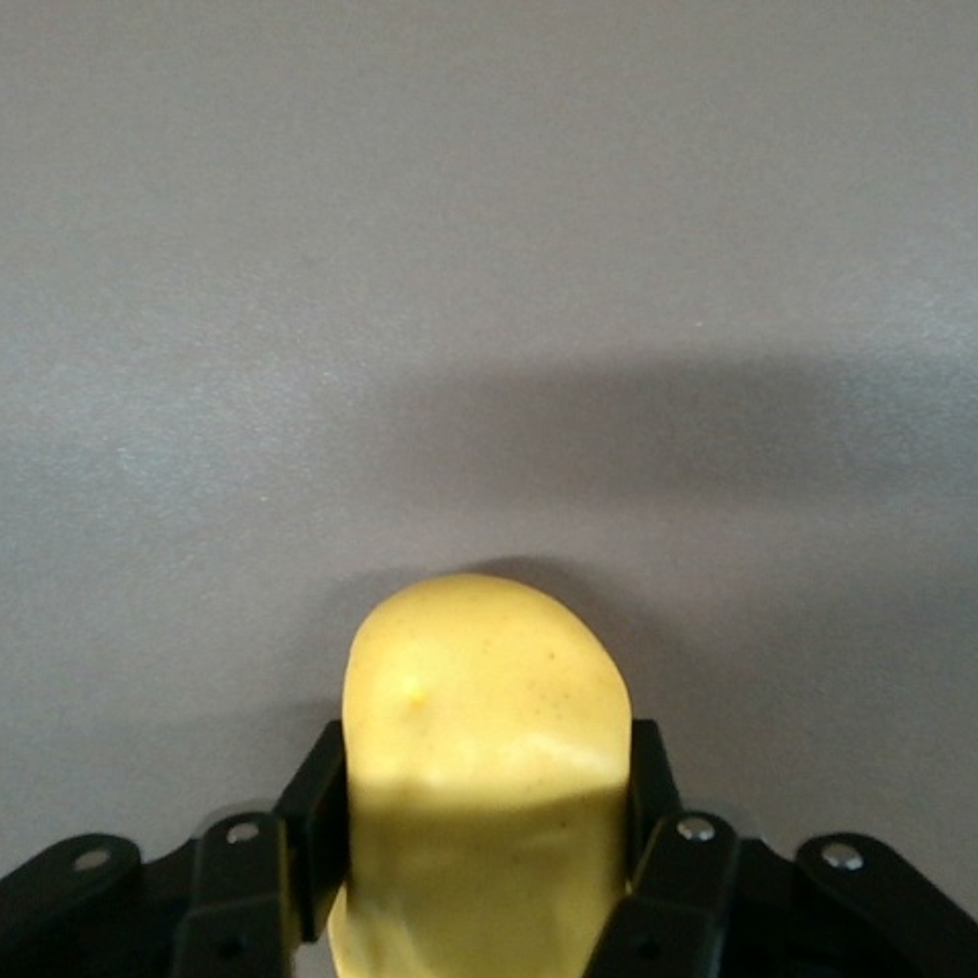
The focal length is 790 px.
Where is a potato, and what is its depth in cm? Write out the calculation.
Pixel: (483, 754)
Endpoints: (346, 772), (627, 787)
Span in the image = √((627 - 346)² + (787 - 772)²) = 281 px
Actual span ≈ 4.8 cm
Depth = focal length · actual span / span in the image = 790 · 4.8 / 281 = 13.5 cm
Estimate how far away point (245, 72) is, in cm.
15.6
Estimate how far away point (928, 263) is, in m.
0.160
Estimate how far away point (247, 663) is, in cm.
16.4
